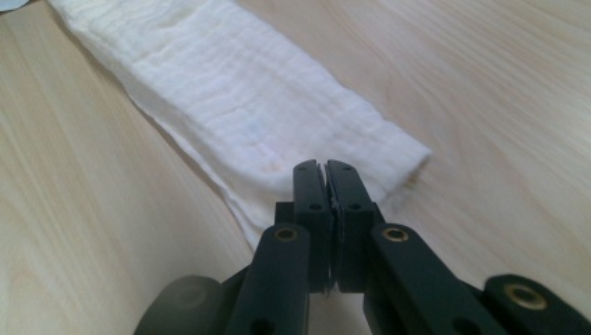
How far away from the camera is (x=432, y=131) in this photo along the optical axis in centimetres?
13.8

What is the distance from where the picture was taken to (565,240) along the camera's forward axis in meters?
0.115

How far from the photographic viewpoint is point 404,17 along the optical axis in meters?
0.172

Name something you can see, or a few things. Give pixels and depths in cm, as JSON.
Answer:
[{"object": "folded white cloth", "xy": [237, 90], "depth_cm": 14.5}]

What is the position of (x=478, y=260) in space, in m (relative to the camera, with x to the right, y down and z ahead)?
(0.069, 0.035, 0.113)

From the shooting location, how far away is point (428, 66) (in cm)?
15.5

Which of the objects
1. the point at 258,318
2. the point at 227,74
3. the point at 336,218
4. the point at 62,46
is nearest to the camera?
the point at 258,318

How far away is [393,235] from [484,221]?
73 millimetres

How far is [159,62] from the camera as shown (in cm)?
16.3

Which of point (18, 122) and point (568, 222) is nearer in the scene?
point (568, 222)

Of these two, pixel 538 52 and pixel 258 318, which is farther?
pixel 538 52

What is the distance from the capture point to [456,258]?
11.4cm

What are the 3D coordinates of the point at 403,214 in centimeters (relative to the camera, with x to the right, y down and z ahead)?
(4.2, 1.8, 11.8)

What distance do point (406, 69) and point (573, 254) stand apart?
0.104 m

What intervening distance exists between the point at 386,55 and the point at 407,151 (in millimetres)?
65

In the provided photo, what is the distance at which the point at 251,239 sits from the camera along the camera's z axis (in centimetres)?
10.8

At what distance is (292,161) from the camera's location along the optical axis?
113mm
